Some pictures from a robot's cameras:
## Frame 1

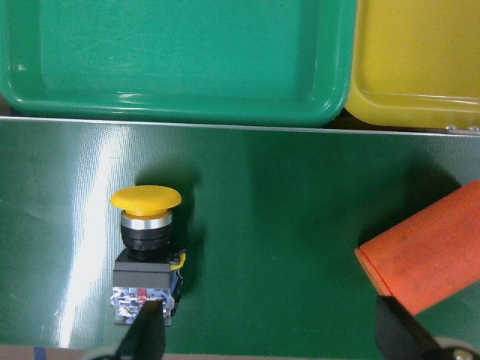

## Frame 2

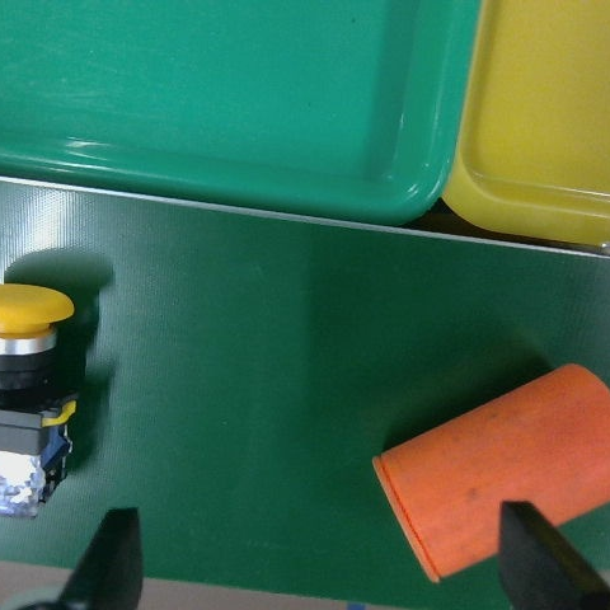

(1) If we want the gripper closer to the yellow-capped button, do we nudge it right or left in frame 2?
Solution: left
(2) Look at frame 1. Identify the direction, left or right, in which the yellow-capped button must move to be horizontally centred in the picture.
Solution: right
